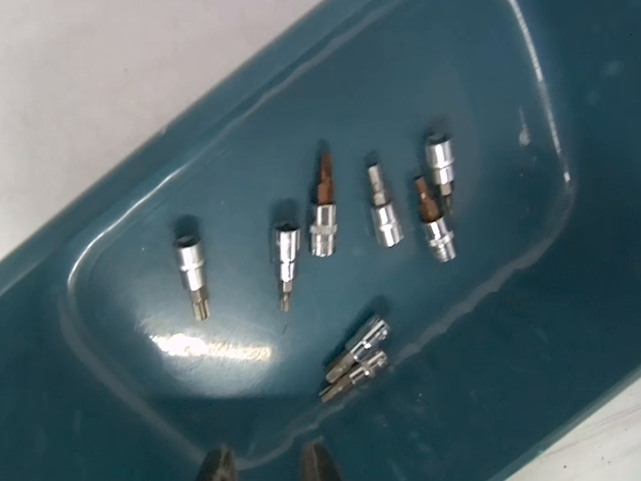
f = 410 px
When you look at this picture and think about how far things are from the camera, which would you say is nearer, the point at (70,350) or the point at (492,137)? -> Looks like the point at (70,350).
How much is the distance from the point at (174,322) to the point at (492,137)? Roughly is fine. -> I get 154 mm.
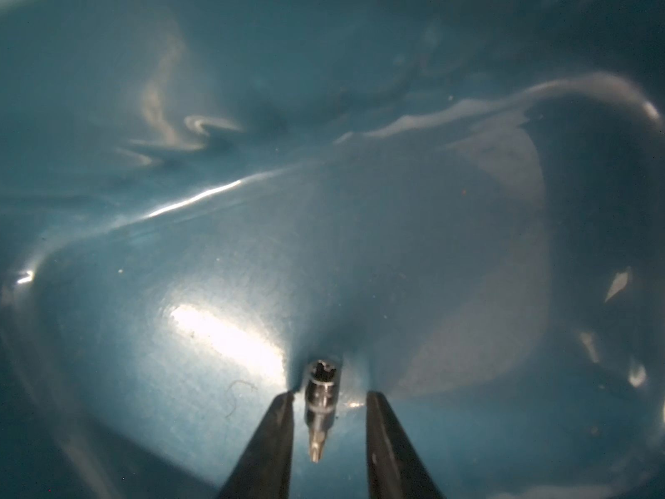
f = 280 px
How much is the distance from the point at (9,331) to the point at (630,110)? Roughly is fine. -> I get 211 mm.
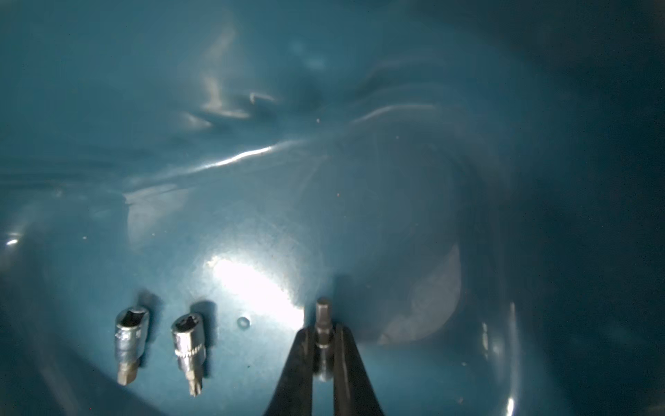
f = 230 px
How much is the distance from the point at (297,198) to the point at (131,203)? Roughly is fine. -> I get 71 mm.
